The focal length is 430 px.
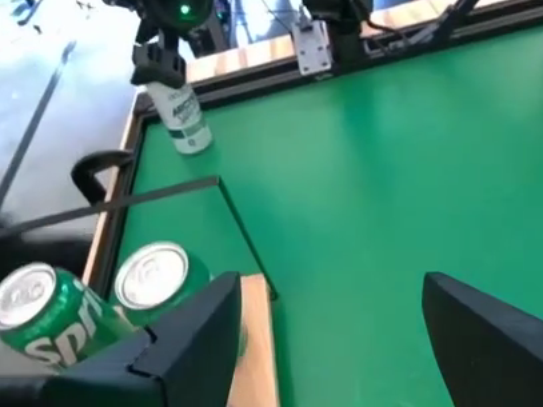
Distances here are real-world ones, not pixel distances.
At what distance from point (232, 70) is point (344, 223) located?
432 millimetres

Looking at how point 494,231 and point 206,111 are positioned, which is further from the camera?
point 206,111

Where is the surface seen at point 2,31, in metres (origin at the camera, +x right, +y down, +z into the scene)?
(-2.296, -1.467, 3.818)

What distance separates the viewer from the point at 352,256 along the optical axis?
19.80 inches

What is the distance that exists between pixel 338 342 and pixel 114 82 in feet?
9.28

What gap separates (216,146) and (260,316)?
365 millimetres

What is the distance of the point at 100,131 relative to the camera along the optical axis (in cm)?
247.1

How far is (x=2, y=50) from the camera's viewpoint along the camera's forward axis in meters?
3.92

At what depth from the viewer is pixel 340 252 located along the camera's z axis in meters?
0.51

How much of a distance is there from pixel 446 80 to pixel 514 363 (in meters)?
0.70

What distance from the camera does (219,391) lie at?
0.280 feet

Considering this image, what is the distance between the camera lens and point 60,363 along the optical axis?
344 millimetres

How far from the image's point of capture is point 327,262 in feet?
1.66

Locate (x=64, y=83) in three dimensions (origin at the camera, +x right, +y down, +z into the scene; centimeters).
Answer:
(-142.3, -82.7, 306.6)

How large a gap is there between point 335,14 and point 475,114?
257 millimetres

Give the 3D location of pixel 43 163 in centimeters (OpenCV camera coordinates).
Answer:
(-121.9, -21.3, 237.3)

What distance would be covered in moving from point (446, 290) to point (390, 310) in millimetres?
382

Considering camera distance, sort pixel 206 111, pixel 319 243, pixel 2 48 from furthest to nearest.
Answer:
pixel 2 48, pixel 206 111, pixel 319 243

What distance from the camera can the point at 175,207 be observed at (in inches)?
24.86

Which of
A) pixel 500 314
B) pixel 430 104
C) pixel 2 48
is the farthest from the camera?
pixel 2 48

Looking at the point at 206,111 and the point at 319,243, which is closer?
the point at 319,243

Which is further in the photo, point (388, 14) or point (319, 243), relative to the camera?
point (388, 14)

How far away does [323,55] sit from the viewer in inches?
30.05
